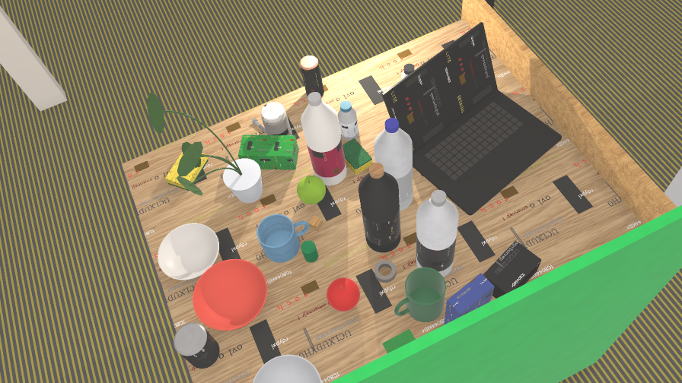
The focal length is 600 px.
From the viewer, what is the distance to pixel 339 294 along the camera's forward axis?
137.2 centimetres

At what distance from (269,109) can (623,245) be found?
3.097 ft

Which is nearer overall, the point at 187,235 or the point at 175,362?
the point at 187,235

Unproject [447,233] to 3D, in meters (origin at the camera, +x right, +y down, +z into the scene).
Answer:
(0.220, 0.087, 1.251)

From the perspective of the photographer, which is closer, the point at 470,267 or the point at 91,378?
the point at 470,267

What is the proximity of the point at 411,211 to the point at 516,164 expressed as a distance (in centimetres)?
30.3

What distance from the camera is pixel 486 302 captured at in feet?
4.229

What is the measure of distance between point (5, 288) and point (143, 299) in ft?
2.004

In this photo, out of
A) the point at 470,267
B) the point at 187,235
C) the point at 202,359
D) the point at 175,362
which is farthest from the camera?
the point at 175,362

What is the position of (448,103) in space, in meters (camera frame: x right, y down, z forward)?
(0.289, -0.236, 1.620)

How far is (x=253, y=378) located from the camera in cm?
136.4

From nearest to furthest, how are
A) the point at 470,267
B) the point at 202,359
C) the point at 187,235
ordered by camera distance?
the point at 202,359, the point at 470,267, the point at 187,235

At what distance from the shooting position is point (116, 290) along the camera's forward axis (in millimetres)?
2453

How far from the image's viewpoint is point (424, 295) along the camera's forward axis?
4.653 feet

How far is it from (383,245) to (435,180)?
243mm

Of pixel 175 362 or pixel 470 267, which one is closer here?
pixel 470 267

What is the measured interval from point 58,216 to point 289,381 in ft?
5.821

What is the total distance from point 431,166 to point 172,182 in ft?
2.303

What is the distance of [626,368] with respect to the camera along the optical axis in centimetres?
208.8

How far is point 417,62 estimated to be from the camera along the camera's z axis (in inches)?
71.12

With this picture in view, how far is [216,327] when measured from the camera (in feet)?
4.584

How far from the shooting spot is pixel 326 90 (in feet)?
5.866

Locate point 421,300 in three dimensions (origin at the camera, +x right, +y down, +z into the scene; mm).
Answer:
(188, 256, 1413)
